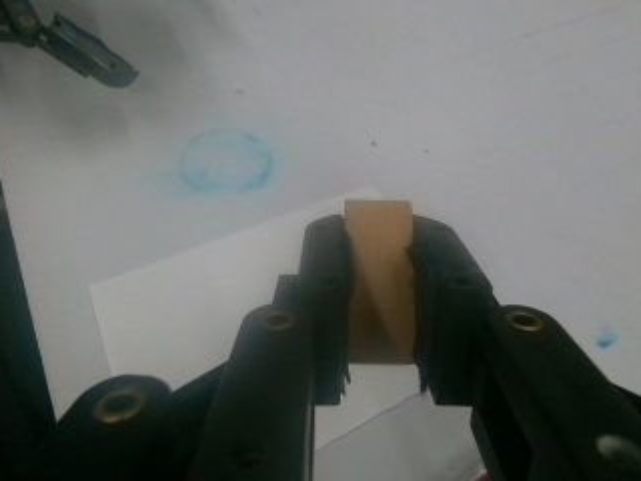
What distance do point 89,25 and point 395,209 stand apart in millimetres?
272

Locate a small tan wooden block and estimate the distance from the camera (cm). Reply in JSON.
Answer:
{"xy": [377, 271], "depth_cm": 9.7}

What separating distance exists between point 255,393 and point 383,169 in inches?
7.70

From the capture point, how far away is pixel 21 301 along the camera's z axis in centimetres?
23.3

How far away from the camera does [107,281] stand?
198 millimetres

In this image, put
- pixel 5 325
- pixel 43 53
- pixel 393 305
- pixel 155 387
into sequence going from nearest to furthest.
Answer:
1. pixel 155 387
2. pixel 393 305
3. pixel 5 325
4. pixel 43 53

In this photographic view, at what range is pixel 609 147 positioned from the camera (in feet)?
0.85

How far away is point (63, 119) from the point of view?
0.24m

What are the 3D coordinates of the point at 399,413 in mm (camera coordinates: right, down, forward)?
(33, 71, 178)

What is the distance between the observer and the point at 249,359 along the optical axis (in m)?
0.07

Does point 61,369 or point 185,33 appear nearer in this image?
point 61,369

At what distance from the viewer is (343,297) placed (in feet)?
0.26

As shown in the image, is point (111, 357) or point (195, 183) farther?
point (195, 183)

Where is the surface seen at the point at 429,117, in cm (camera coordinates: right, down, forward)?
(6.6, -7.5, 26.1)

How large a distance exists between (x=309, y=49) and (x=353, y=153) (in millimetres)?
90

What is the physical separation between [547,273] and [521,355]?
17.4 centimetres

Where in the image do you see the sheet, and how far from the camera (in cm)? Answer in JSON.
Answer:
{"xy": [187, 301], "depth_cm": 19.6}

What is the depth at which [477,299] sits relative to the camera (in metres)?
0.08

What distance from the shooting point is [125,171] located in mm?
228
